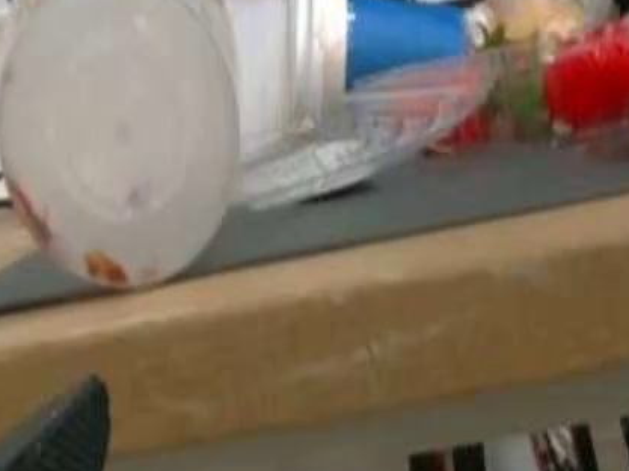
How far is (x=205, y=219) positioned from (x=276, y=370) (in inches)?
1.73

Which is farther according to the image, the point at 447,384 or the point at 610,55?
the point at 610,55

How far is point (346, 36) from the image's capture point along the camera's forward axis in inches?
18.13

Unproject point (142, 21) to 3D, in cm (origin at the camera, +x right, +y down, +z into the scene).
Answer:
(-3.9, -3.7, 17.5)

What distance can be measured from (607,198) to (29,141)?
0.464 ft

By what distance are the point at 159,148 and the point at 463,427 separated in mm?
88

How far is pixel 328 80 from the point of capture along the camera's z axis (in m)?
0.463

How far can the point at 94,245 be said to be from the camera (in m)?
0.182

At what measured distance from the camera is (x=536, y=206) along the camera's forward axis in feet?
0.621

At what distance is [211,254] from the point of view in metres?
0.209

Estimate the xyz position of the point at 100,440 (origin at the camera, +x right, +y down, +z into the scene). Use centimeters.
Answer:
(-3.4, 2.5, 11.7)

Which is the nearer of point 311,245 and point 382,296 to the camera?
point 382,296

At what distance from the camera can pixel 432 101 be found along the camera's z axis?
29.9cm

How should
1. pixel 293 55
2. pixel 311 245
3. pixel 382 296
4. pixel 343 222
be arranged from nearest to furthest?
1. pixel 382 296
2. pixel 311 245
3. pixel 343 222
4. pixel 293 55

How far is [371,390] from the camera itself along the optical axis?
0.515 feet

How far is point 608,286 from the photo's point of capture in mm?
151

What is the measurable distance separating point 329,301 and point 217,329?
0.080ft

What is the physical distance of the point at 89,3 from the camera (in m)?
0.173

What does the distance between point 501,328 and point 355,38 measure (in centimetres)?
32.8

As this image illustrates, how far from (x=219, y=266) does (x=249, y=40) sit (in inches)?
11.28

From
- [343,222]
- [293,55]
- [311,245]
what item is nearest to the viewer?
[311,245]

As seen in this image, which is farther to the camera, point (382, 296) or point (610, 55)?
point (610, 55)

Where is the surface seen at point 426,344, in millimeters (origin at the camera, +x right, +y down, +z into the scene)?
(24, 18, 155)
